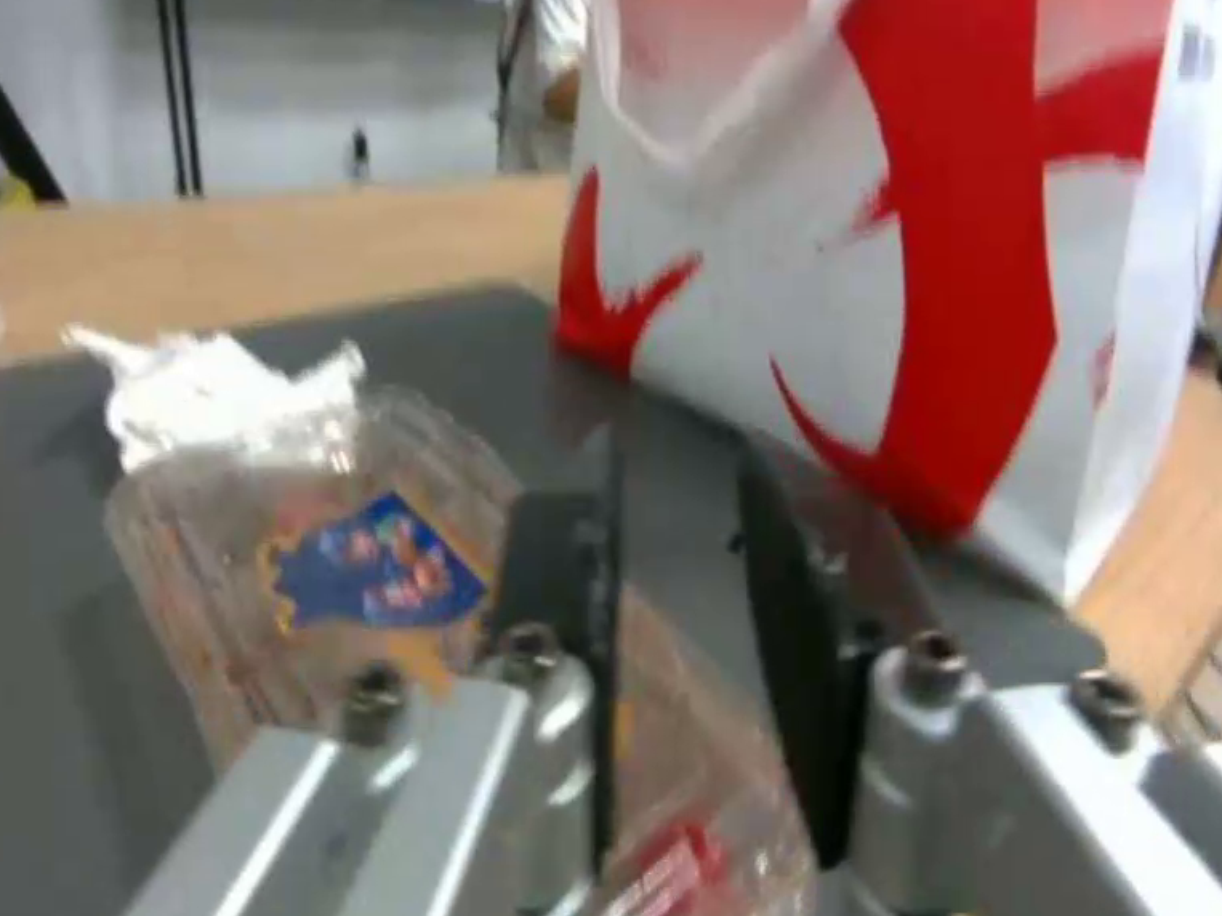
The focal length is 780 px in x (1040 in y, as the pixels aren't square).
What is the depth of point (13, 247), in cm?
48.6
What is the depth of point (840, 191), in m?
0.277
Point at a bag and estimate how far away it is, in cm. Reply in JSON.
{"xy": [888, 204], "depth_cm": 27.1}
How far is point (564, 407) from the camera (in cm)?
38.9
